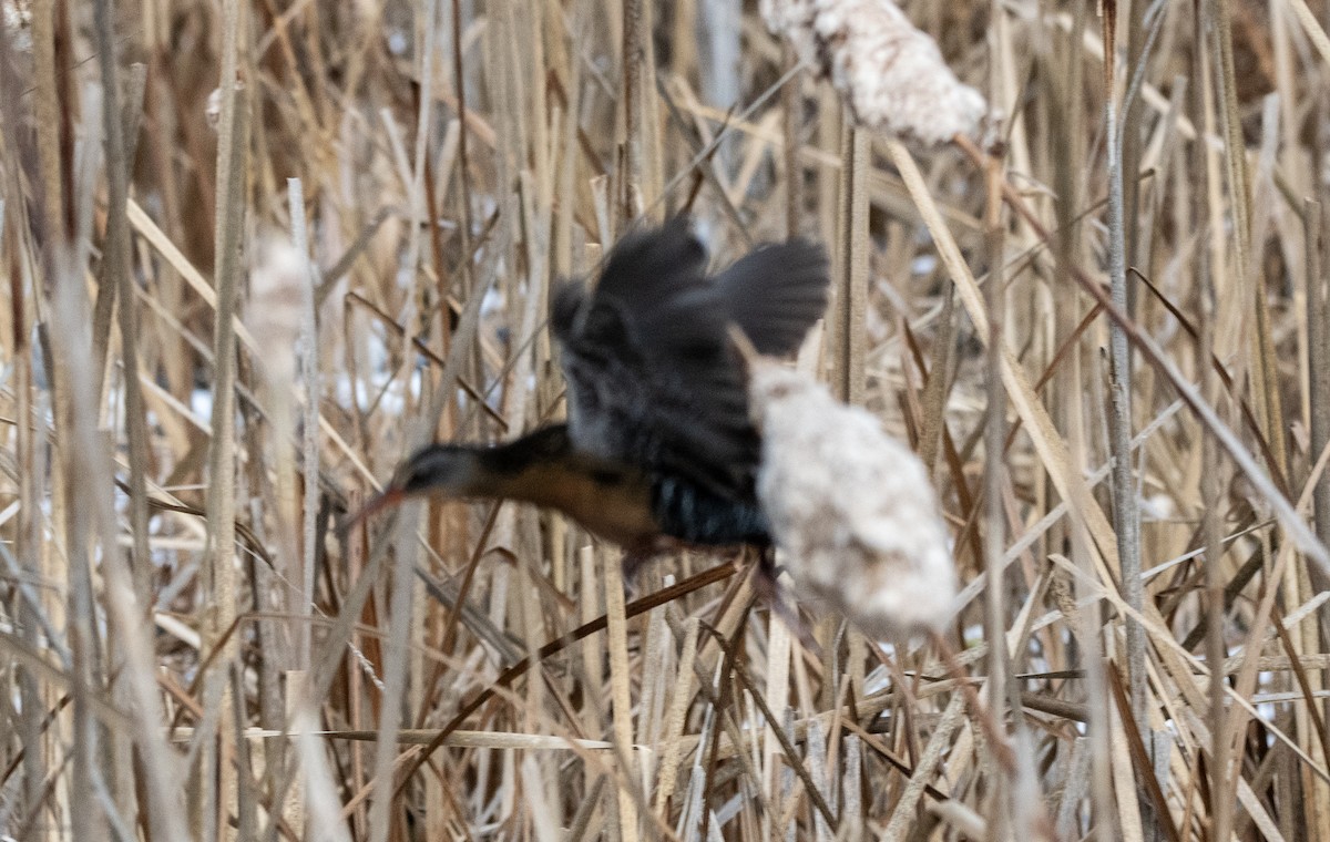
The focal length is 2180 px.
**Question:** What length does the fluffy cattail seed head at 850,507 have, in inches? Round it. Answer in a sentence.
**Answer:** The longest visible dimension of the fluffy cattail seed head at 850,507 is 5in.

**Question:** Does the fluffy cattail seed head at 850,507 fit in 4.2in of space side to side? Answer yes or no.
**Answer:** yes

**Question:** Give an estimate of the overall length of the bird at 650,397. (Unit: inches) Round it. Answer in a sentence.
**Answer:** The overall length of the bird at 650,397 works out to 10in.

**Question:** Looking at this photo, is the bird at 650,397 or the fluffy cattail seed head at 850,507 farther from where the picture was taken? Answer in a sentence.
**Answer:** Comparing how far the bird at 650,397 and the fluffy cattail seed head at 850,507 are from the camera, the farther is the bird.

